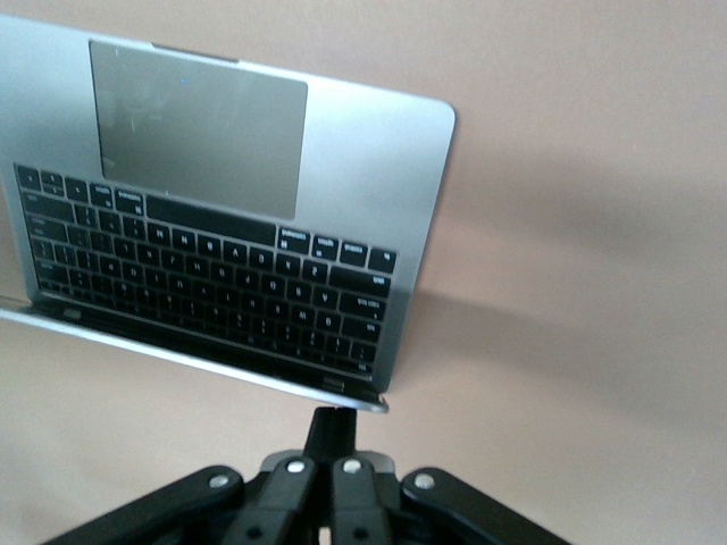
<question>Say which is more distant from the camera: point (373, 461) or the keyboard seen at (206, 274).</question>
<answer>the keyboard seen at (206, 274)</answer>
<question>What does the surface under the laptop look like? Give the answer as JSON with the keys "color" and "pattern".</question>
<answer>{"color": "pinkish beige", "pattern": "plain"}</answer>
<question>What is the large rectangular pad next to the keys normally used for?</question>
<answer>Moving the pointer and clicking</answer>
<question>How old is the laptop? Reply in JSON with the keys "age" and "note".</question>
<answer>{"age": null, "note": "The photo doesn't show how old it is."}</answer>
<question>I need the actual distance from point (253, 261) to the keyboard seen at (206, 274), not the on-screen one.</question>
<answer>1.5 inches</answer>
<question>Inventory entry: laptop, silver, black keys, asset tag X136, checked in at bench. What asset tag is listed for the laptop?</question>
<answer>X136</answer>
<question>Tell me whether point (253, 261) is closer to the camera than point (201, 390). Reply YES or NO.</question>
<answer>YES</answer>
